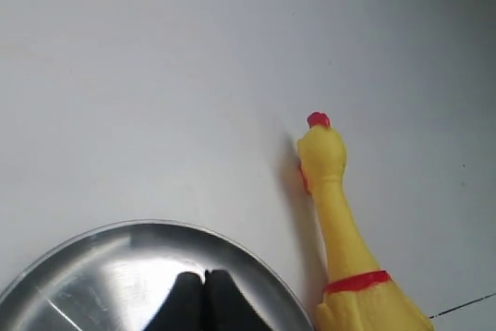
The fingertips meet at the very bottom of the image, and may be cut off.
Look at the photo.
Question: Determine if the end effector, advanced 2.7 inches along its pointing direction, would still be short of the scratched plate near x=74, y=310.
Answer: Yes

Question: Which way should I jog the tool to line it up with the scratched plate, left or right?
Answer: Left

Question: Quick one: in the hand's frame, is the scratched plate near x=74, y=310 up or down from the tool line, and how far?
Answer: Down by 4.2 inches

